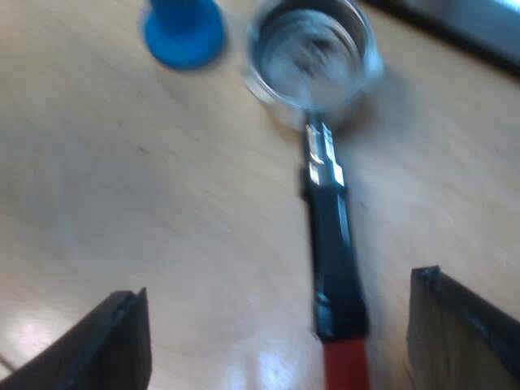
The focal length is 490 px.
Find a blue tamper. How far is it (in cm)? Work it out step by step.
Pixel: (184, 36)
Opposite edges: (144, 34), (224, 34)
Apparent size = 224 − 144 = 80 px
True size ≈ 4.7 cm
Depth = focal length × true size / apparent size = 490 × 4.7 / 80 = 28.8 cm
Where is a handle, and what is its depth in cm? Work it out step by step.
Pixel: (340, 309)
Opposite edges: (315, 116), (343, 338)
Apparent size = √((343 − 315)² + (338 − 116)²) = 224 px
True size ≈ 10.5 cm
Depth = focal length × true size / apparent size = 490 × 10.5 / 224 = 23.0 cm
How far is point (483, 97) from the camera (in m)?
0.29
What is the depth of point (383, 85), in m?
0.29
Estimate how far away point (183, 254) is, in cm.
27.0
